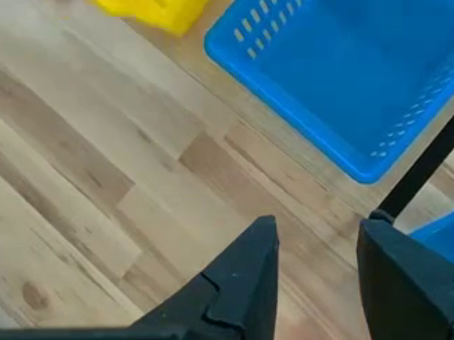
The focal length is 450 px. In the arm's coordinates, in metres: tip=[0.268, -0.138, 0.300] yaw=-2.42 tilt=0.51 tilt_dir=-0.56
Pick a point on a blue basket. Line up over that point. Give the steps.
Blue basket: at (394, 18)
Going straight down, the gripper lands at: (342, 220)
Gap right in the image ≈ 0.037 m
Gap up in the image ≈ 0.124 m
Image right, in the arm's axes = (cos(yaw), sin(yaw)) = (cos(-2.42), sin(-2.42)) = (-0.751, -0.661)
Image up, in the arm's axes = (-sin(yaw), cos(yaw)) = (0.661, -0.751)
Move = gap right × image right + gap up × image up = 0.037 × (-0.751, -0.661) + 0.124 × (0.661, -0.751) = (0.054, -0.118) m
Target = tip + move = (0.268, -0.138) + (0.054, -0.118) = (0.322, -0.256) m
Length of the move = √(0.054² + (-0.118)²) = 0.130 m
Already lined up (within 0.02 m)? 0.130 ≥ 0.02, so no
